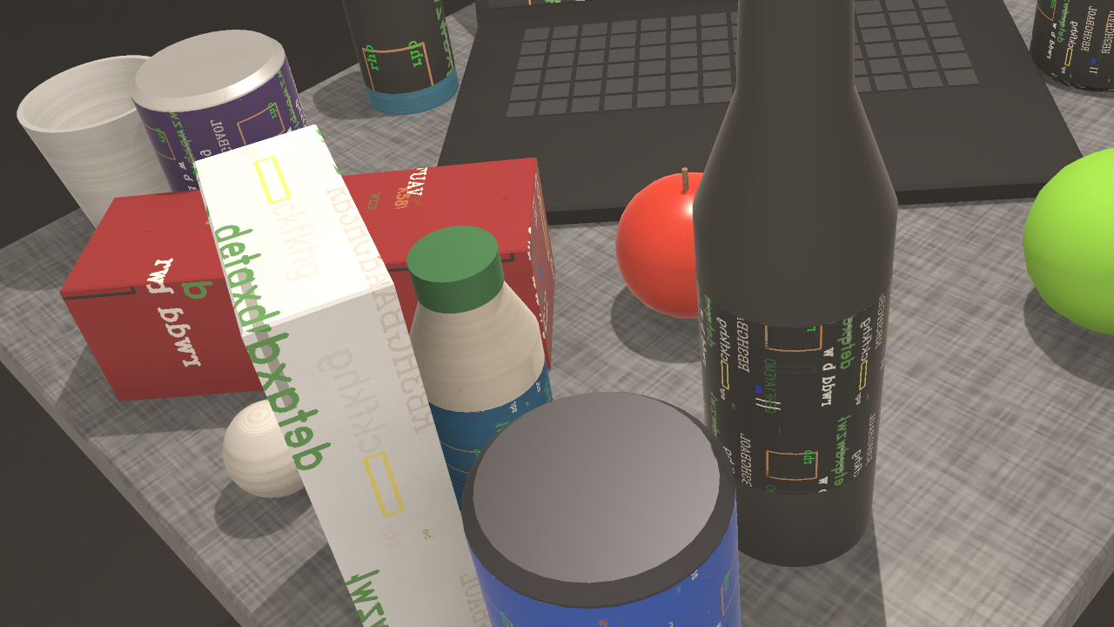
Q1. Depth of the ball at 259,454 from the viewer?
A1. 426 millimetres

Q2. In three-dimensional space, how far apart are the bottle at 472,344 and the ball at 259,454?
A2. 119 millimetres

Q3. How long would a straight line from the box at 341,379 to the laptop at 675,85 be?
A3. 411 millimetres

